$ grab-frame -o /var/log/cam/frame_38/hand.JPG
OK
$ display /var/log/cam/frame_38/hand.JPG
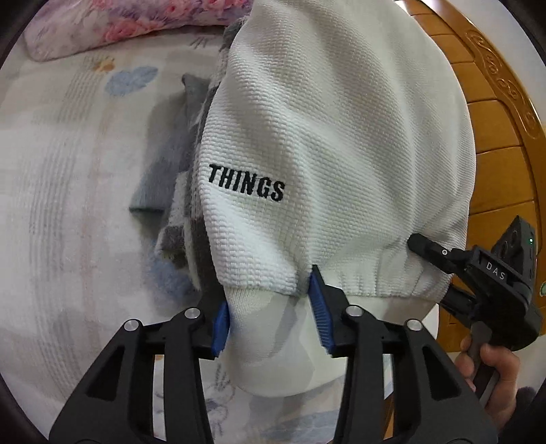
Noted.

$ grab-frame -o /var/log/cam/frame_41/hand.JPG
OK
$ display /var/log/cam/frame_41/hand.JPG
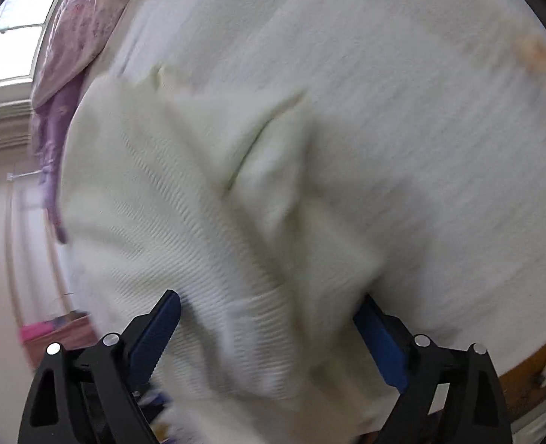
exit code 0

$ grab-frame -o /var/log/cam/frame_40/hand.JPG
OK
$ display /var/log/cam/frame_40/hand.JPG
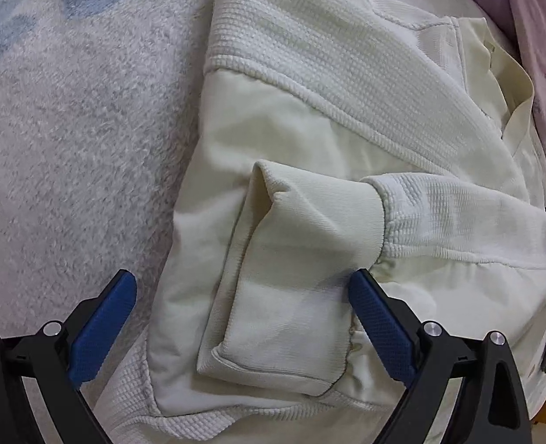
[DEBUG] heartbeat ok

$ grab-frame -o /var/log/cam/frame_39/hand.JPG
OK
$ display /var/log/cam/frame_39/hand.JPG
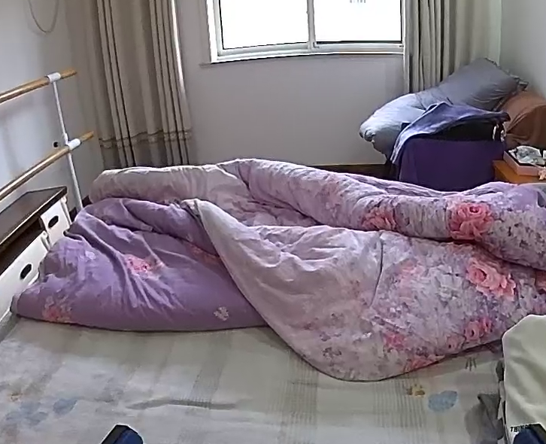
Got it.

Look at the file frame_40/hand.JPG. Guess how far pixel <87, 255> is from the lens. I'd say 4.7 inches.
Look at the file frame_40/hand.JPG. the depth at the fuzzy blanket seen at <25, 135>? Looks like 4.1 inches.
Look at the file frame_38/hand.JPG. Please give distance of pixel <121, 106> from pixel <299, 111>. ~8.2 inches
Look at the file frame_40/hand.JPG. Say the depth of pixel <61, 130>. Roughly 4.4 inches.
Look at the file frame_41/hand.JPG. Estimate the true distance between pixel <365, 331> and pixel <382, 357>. About 0.7 inches apart.
